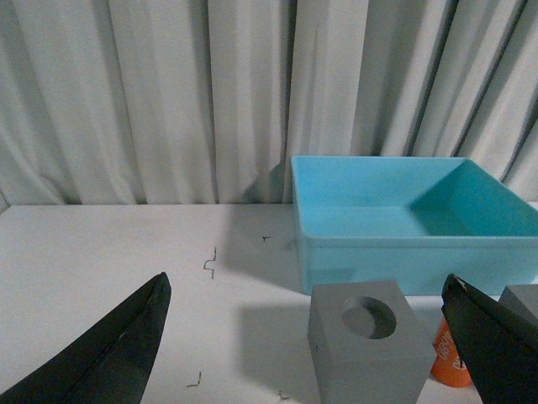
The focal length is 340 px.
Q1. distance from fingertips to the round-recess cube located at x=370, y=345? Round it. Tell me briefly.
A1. approx 21 centimetres

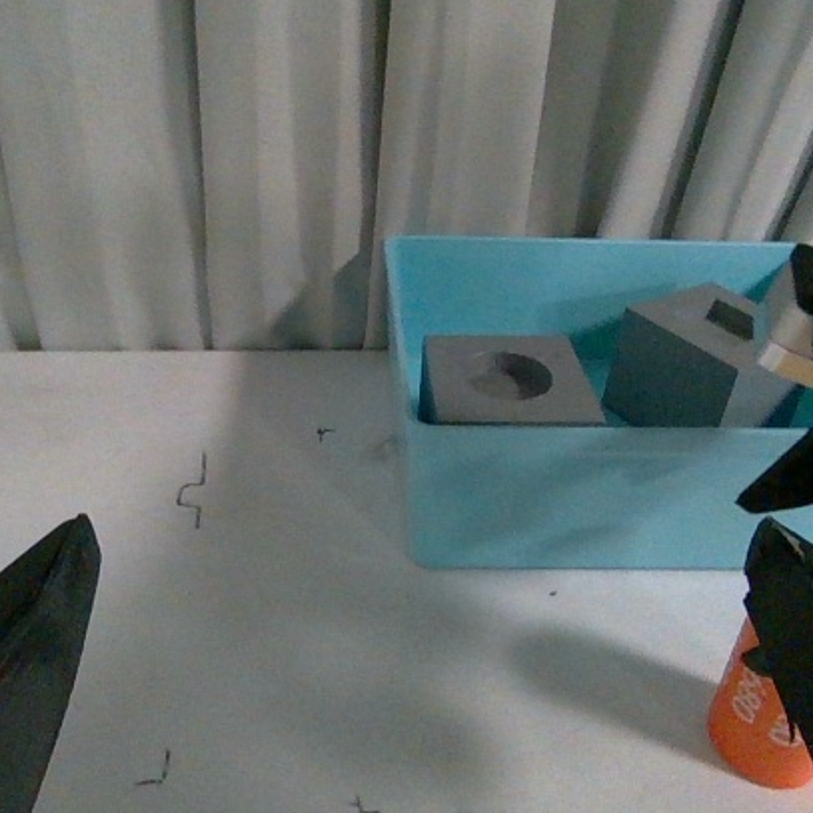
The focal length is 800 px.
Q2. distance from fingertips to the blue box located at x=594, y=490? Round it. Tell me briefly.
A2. approx 33 centimetres

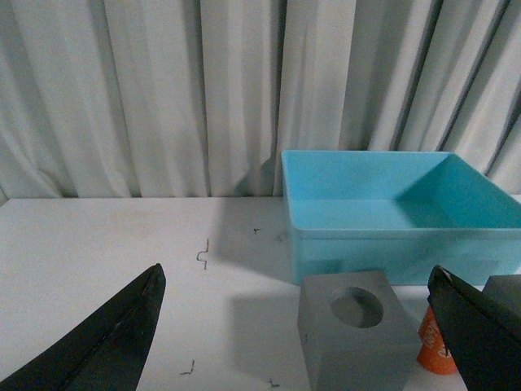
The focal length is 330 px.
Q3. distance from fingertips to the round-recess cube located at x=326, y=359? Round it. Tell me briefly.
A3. approx 21 centimetres

